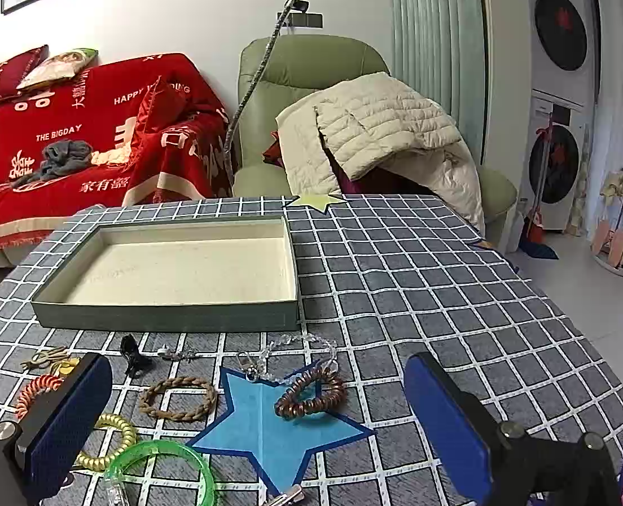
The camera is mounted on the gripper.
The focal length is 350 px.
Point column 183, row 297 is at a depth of 364 millimetres.
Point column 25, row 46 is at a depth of 1366 millimetres.
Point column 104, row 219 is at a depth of 565 millimetres.
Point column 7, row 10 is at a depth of 1191 millimetres.
